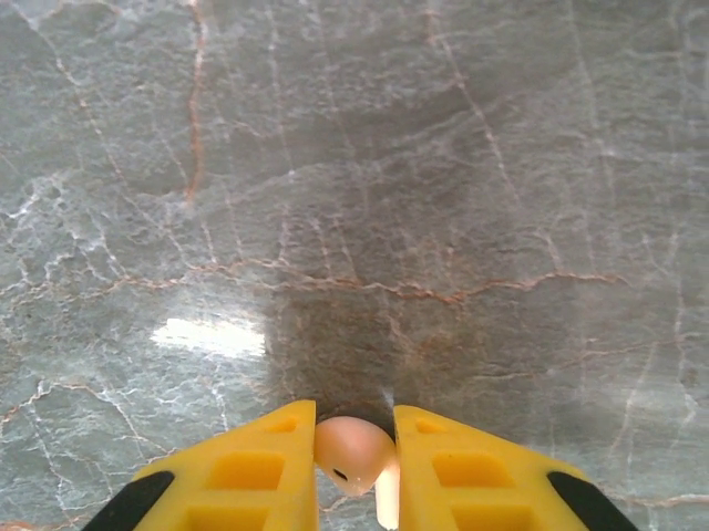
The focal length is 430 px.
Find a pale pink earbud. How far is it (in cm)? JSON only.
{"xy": [356, 453], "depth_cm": 8.7}
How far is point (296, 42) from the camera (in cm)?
7.1
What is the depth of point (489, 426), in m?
0.093
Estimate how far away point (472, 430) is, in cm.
7.6
